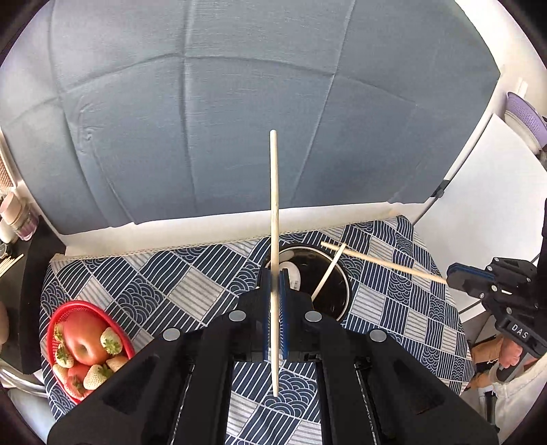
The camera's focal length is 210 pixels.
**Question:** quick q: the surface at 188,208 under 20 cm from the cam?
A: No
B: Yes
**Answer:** A: No

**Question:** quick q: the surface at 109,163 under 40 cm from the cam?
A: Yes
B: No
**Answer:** A: Yes

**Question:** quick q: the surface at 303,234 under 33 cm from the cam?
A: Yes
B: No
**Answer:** B: No

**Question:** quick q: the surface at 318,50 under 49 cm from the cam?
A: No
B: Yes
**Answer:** B: Yes

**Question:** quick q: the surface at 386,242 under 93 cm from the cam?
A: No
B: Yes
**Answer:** B: Yes

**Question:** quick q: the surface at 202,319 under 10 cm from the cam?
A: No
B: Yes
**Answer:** A: No

